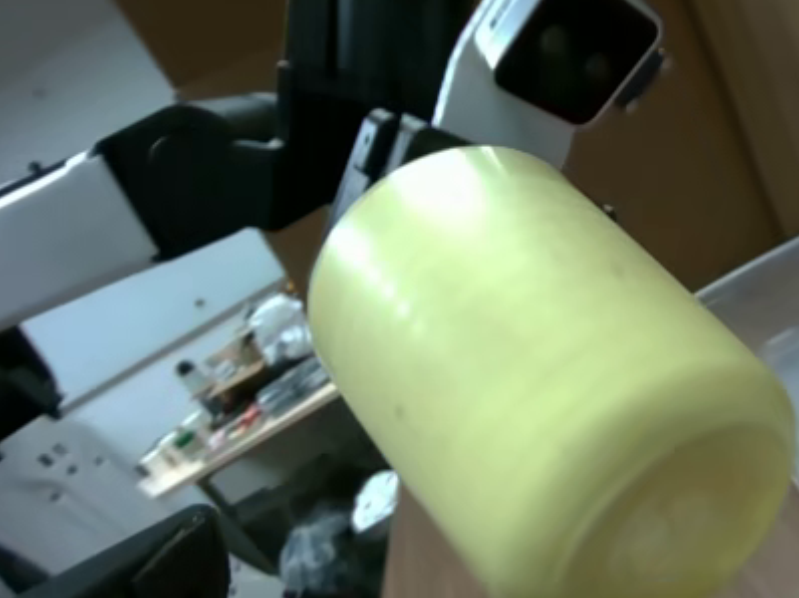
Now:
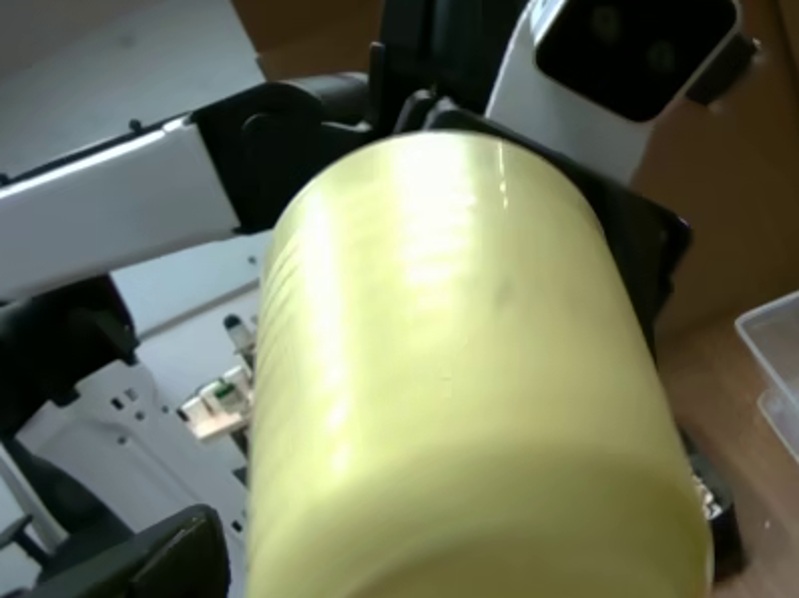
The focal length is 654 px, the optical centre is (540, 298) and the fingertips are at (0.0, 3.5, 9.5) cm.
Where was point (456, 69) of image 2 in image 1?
[362, 83]
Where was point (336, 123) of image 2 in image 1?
[247, 141]
